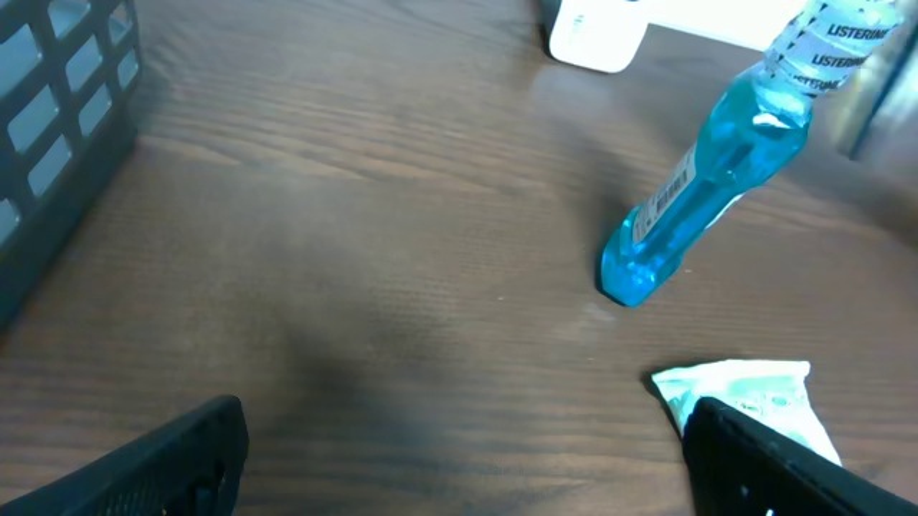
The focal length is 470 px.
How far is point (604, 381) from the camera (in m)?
0.24
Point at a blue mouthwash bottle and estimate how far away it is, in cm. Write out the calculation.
Pixel: (704, 181)
Edge pixels: (707, 117), (777, 172)
Apparent span = √((777 - 707)² + (172 - 117)²) = 89 px
True span ≈ 3.8 cm
Depth = focal length × true span / apparent span = 470 × 3.8 / 89 = 20.1 cm
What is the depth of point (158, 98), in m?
0.28
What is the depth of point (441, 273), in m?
0.26
